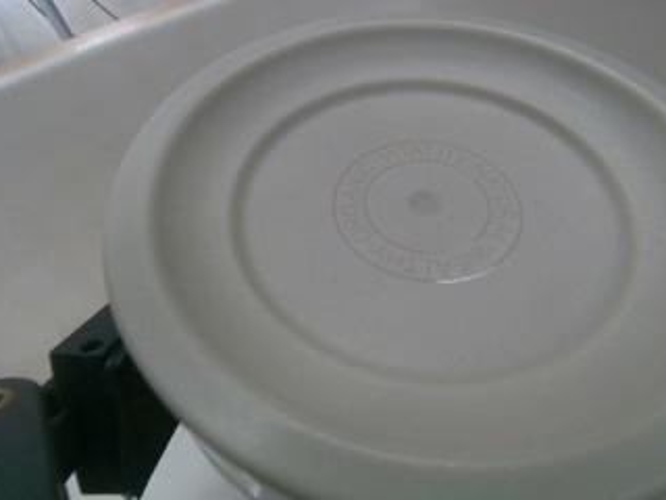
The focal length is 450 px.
Compare the depth of the spot at pixel [84, 298] and the bin wall at [15, 196]. Which is farther?
Answer:
spot at pixel [84, 298]
Could you figure out which of the spot at pixel [84, 313] and the spot at pixel [138, 40] is farther away?
Answer:
spot at pixel [84, 313]
Need depth of the spot at pixel [161, 48] from the camera. [m] Number only.
Answer:
0.114
